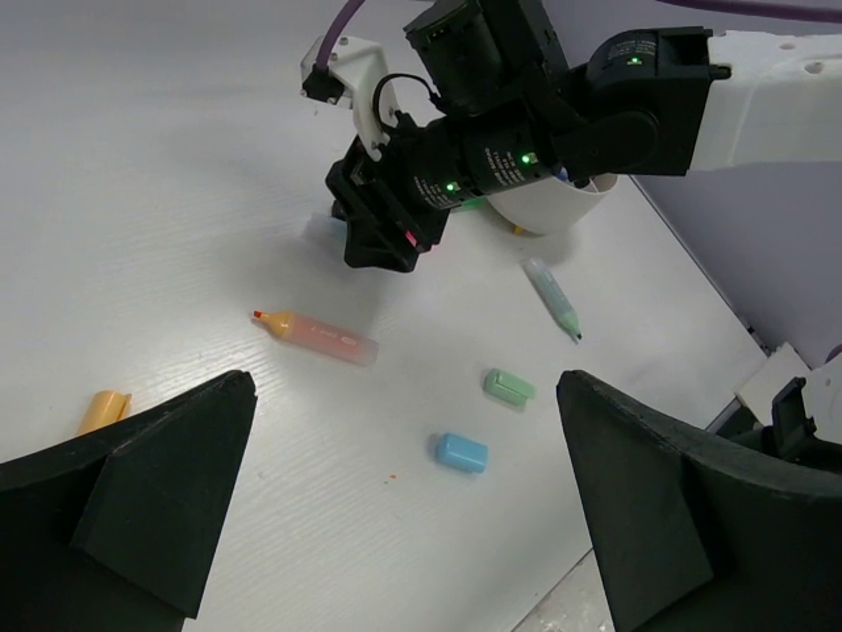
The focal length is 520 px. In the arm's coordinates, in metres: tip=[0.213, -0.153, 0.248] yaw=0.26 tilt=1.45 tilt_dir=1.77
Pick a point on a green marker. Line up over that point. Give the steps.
Green marker: at (547, 289)
Spot straight below the gripper: (261, 524)
Gap right in the image ≈ 0.264 m
Gap up in the image ≈ 0.260 m
Image right, in the arm's axes = (cos(yaw), sin(yaw)) = (cos(0.26), sin(0.26)) = (0.966, 0.257)
Image up, in the arm's axes = (-sin(yaw), cos(yaw)) = (-0.257, 0.966)
Move = gap right · image right + gap up · image up = 0.264 · (0.966, 0.257) + 0.260 · (-0.257, 0.966) = (0.188, 0.319) m
New position = tip + move = (0.213, -0.153) + (0.188, 0.319) = (0.401, 0.166) m
Length of the move = √(0.188² + 0.319²) = 0.370 m
Lined up to begin with (within 0.02 m)? 0.370 ≥ 0.02, so no
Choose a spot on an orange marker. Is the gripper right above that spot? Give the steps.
Orange marker: at (299, 329)
Spot straight below the gripper: (261, 524)
Gap right in the image ≈ 0.005 m
Gap up in the image ≈ 0.144 m
Image right, in the arm's axes = (cos(yaw), sin(yaw)) = (cos(0.26), sin(0.26)) = (0.966, 0.257)
Image up, in the arm's axes = (-sin(yaw), cos(yaw)) = (-0.257, 0.966)
Move = gap right · image right + gap up · image up = 0.005 · (0.966, 0.257) + 0.144 · (-0.257, 0.966) = (-0.032, 0.140) m
New position = tip + move = (0.213, -0.153) + (-0.032, 0.140) = (0.181, -0.013) m
Length of the move = √((-0.032)² + 0.140²) = 0.144 m
Lined up (within 0.02 m)? 0.144 ≥ 0.02, so no
